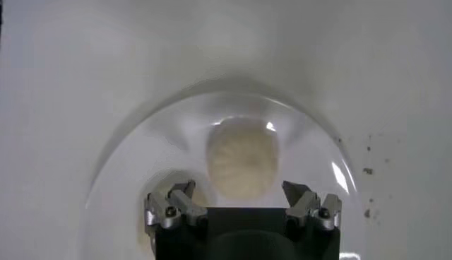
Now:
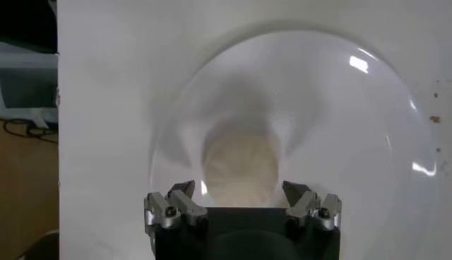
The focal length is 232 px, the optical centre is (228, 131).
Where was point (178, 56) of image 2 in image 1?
[119, 109]
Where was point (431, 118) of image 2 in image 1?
[364, 169]
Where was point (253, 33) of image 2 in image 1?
[195, 88]
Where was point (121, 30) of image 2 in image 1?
[64, 83]
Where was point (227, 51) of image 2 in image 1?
[163, 109]
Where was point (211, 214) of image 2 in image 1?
on the gripper
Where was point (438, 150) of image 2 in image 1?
[371, 200]
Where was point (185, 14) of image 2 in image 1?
[128, 69]
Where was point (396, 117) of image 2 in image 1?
[329, 171]
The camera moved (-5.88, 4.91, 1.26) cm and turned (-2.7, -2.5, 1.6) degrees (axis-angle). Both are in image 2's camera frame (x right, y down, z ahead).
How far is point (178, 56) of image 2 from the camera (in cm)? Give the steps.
Match in image 1: (119, 109)
Lens distortion: small
Without the rotation = (119, 109) rotated by (2.7, 2.5, -1.6) degrees = (130, 101)
Shift in x = 130 − 178 = -48 px
Pixels from centre = 130 − 228 = -98 px
Depth = (focal length × move right − pixels from centre × move ahead) ÷ shift = (232 × (-5.88) − (-98) × 1.26) ÷ (-48) = (-1364.16 − (-123.48)) ÷ (-48) = -1240.68 ÷ (-48) = 25.8 cm
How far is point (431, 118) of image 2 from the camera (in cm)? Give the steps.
Match in image 1: (364, 169)
Lens distortion: small
Without the rotation = (364, 169) rotated by (2.7, 2.5, -1.6) degrees = (378, 155)
Shift in x = 378 − 431 = -53 px
Pixels from centre = 378 − 228 = 150 px
Depth = (focal length × move right − pixels from centre × move ahead) ÷ shift = (232 × (-5.88) − 150 × 1.26) ÷ (-53) = (-1364.16 − 189) ÷ (-53) = -1553.16 ÷ (-53) = 29.3 cm
